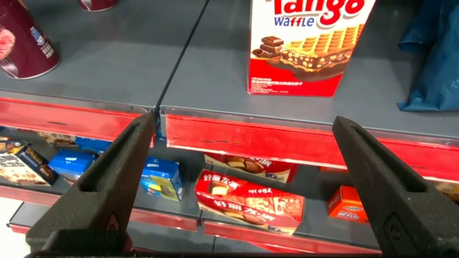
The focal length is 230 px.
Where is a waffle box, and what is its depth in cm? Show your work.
Location: (306, 31)
Edges: (250, 44), (354, 48)
Apparent size = sqrt((354 - 250)**2 + (48 - 44)**2) = 104 px
Physical size ~ 9.6 cm
Distance = focal length * physical size / apparent size = 230 * 9.6 / 104 = 21.2 cm
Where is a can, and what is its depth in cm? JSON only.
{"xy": [29, 56], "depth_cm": 29.4}
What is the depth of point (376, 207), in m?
0.086
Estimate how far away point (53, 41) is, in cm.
36.3
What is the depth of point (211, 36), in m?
0.352
